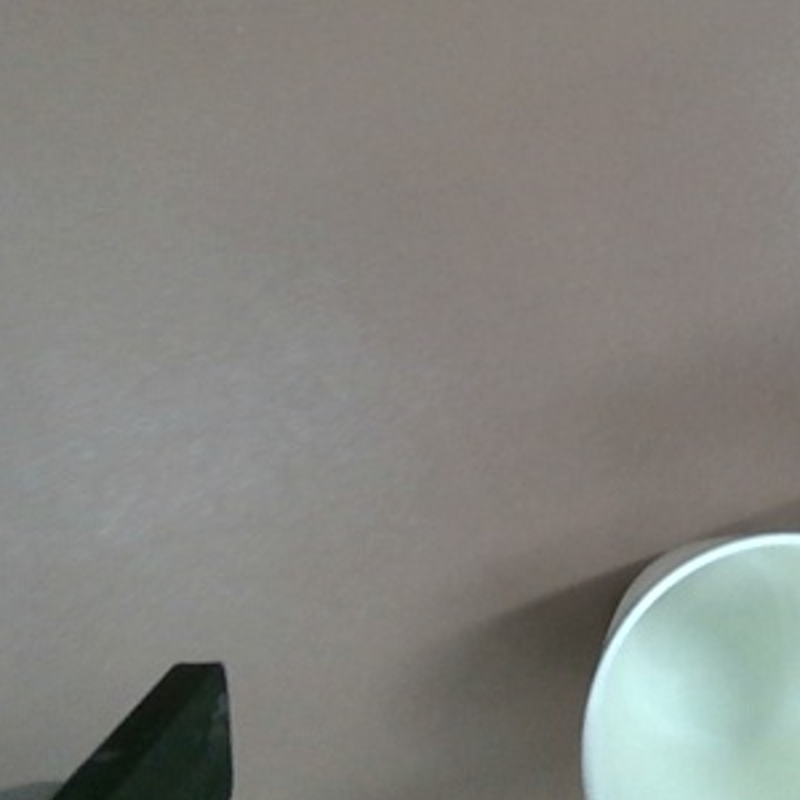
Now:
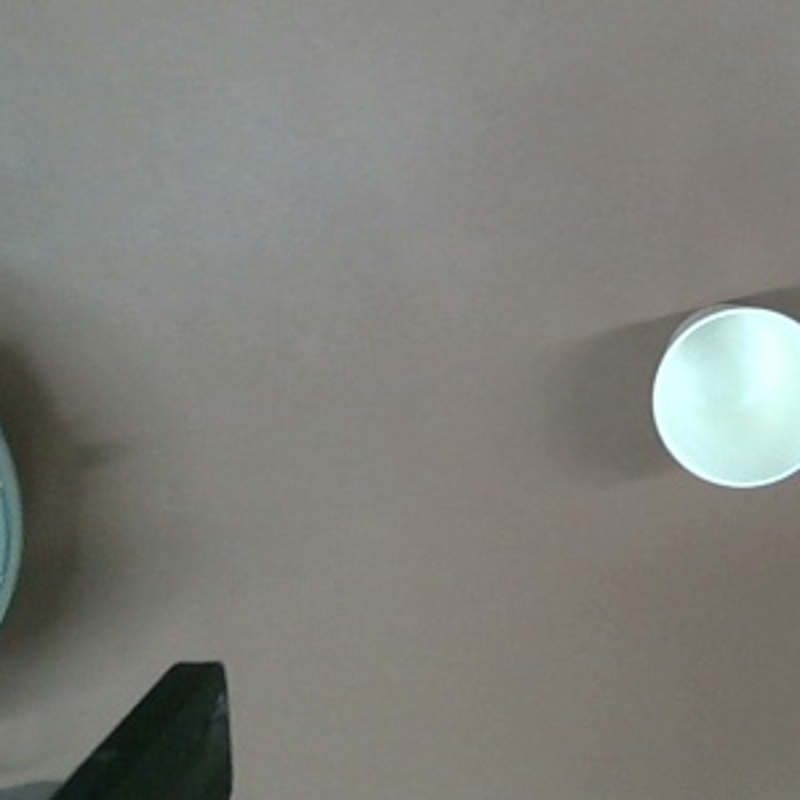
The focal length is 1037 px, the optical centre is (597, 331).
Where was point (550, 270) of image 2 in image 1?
[377, 513]
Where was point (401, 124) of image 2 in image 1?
[80, 273]
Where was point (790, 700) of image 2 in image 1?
out of view
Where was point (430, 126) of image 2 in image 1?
[135, 272]
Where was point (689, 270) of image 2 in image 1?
[635, 483]
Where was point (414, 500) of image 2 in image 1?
out of view
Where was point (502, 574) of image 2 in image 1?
out of view
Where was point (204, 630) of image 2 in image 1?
out of view
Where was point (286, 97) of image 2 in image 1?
out of view
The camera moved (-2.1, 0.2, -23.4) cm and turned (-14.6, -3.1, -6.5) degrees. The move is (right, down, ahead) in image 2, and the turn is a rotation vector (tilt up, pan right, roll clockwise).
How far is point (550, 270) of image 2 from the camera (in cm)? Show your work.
In image 1: (377, 513)
Lens distortion: small
With the camera's turn undone = (377, 513) rotated by (14.6, 3.1, 6.5) degrees = (433, 224)
Disparity in x = 433 - 550 = -117 px
Pixels from centre = 433 - 597 = -164 px
Depth = (focal length * move right - pixels from centre * move ahead) / disparity = (1037 * (-2.1) - (-164) * (-23.4)) / (-117) = (-2177.7 - 3837.6) / (-117) = -6015.3 / (-117) = 51.4 cm
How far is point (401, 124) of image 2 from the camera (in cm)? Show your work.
In image 1: (80, 273)
Lens distortion: small
With the camera's turn undone = (80, 273) rotated by (14.6, 3.1, 6.5) degrees = (148, -55)
Disparity in x = 148 - 401 = -253 px
Pixels from centre = 148 - 597 = -449 px
Depth = (focal length * move right - pixels from centre * move ahead) / disparity = (1037 * (-2.1) - (-449) * (-23.4)) / (-253) = (-2177.7 - 10506.6) / (-253) = -12684.3 / (-253) = 50.1 cm
